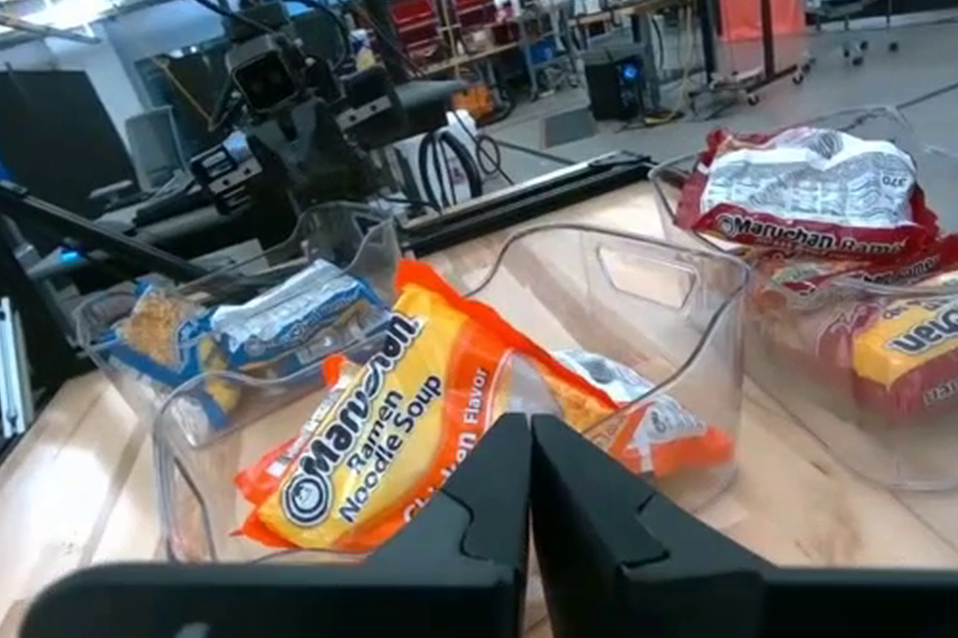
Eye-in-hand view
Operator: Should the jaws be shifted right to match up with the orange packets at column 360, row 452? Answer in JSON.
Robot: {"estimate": false}
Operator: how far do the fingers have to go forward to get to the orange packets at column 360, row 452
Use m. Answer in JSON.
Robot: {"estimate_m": 0.125}
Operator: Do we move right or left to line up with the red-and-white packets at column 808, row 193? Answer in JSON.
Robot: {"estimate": "right"}
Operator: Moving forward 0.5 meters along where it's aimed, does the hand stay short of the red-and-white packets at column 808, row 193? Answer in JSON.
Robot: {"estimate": false}
